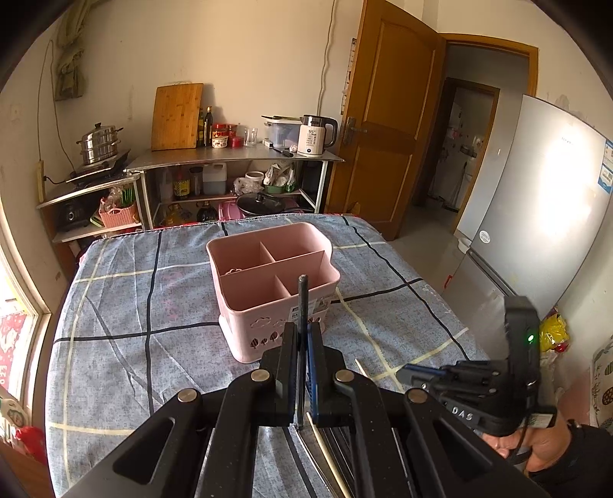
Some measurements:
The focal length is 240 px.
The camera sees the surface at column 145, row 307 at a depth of 33 centimetres.
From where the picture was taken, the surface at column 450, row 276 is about 180 centimetres away.
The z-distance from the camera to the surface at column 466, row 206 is 228 centimetres.
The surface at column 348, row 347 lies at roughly 34 centimetres from the camera.
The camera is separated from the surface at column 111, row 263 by 39 centimetres.
